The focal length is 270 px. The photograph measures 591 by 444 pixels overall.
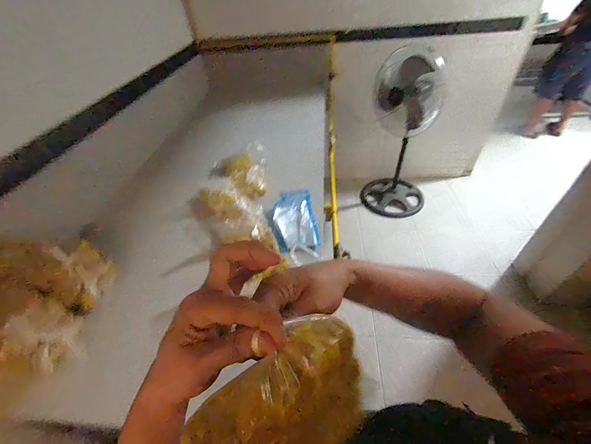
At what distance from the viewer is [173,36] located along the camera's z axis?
48.17 inches

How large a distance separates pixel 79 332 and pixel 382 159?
199.3cm

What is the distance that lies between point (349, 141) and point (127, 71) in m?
1.56

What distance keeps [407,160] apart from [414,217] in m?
0.43

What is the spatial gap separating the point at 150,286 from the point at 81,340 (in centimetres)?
21.5

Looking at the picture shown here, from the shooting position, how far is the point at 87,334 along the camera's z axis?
0.66 metres

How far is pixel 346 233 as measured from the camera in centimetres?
225.2

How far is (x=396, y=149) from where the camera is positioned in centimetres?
193.2

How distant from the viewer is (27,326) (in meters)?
0.56

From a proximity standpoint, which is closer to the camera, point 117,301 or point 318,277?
point 318,277

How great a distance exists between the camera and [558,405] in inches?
9.90

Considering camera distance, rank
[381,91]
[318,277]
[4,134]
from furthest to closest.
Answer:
[381,91] > [4,134] > [318,277]

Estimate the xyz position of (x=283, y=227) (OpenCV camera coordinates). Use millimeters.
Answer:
(-39, 16, 864)

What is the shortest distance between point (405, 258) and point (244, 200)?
1.61 meters

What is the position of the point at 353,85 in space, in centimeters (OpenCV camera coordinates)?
(42.6, -99.9, 196.6)

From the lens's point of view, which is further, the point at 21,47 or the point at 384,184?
the point at 384,184

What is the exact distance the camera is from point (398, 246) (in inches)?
82.38

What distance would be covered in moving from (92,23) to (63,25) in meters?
0.10

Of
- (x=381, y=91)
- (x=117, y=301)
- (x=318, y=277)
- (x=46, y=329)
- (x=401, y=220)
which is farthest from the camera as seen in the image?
(x=401, y=220)

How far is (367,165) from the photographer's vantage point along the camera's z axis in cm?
213.9

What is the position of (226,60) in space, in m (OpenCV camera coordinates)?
(-0.375, -0.879, 1.459)

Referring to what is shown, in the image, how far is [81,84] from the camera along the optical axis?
0.97m

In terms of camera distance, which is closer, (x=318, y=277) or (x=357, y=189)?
(x=318, y=277)
